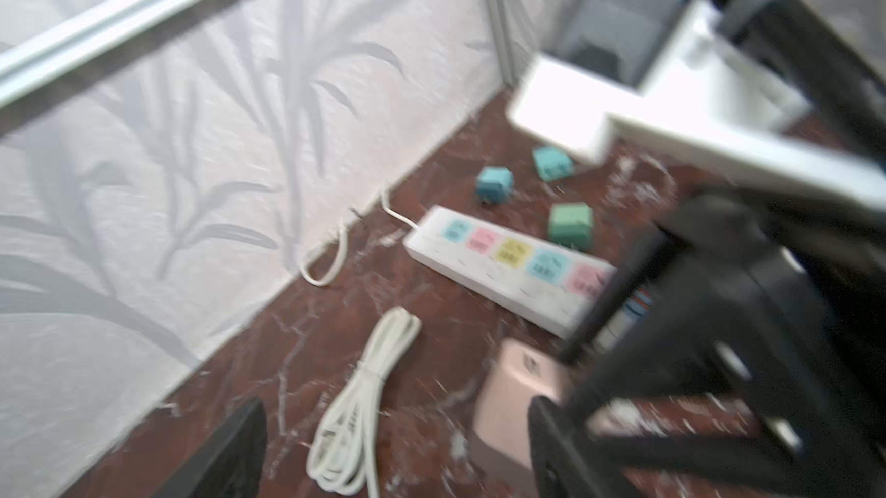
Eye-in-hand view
Which would survive longer if the image were gradually cropped from the left: the marble or the power strip?
the power strip
Suppose the left side of the image were blacked out. Would the marble be hidden?
yes
Trimming the image from the top edge downward, which of the marble or the power strip stays visible longer?
the marble
To approach the power strip from its side facing toward the gripper, should you come in from the right or left, in the camera's view?
left
